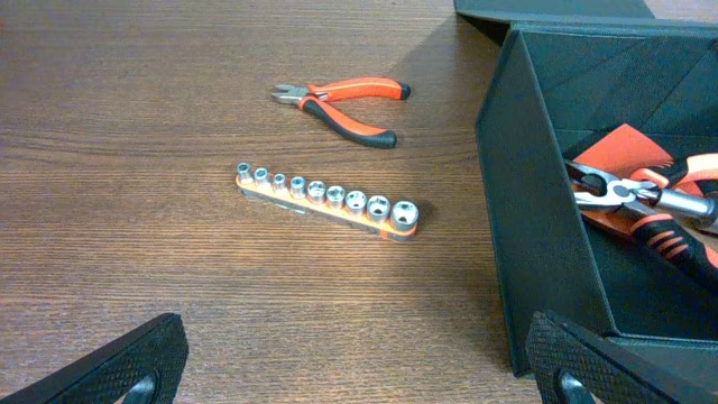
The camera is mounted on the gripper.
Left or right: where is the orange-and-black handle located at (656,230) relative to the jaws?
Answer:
right
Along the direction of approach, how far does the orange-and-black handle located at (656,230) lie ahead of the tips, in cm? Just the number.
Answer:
10.3
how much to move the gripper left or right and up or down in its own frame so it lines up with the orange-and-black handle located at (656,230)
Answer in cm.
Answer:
right 16.6, then down 3.0
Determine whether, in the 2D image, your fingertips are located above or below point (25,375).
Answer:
above
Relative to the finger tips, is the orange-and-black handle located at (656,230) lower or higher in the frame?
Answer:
higher
